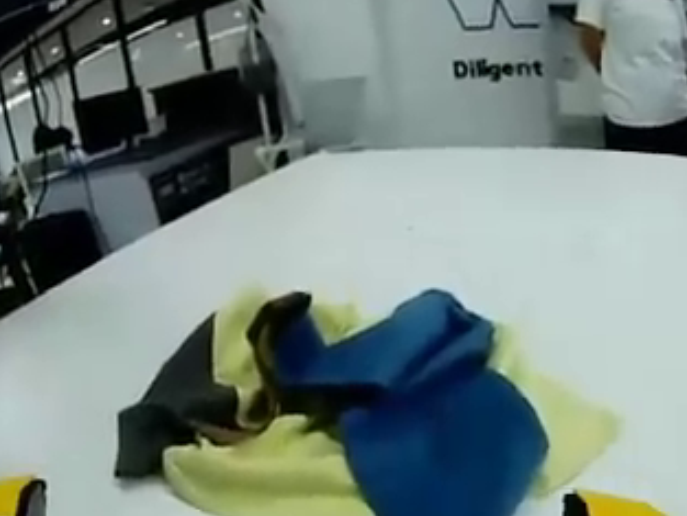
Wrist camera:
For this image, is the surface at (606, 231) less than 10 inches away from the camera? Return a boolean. False
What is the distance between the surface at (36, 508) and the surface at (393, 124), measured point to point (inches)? 108.2 inches
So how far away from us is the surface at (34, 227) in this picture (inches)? 89.8 inches
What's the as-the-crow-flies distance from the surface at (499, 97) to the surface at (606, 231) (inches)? 88.2 inches
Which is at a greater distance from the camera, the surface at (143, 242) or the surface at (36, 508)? The surface at (143, 242)
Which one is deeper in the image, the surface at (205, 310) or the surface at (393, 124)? The surface at (393, 124)
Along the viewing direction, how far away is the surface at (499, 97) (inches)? 98.4 inches
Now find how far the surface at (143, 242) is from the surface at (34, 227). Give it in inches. 83.3 inches
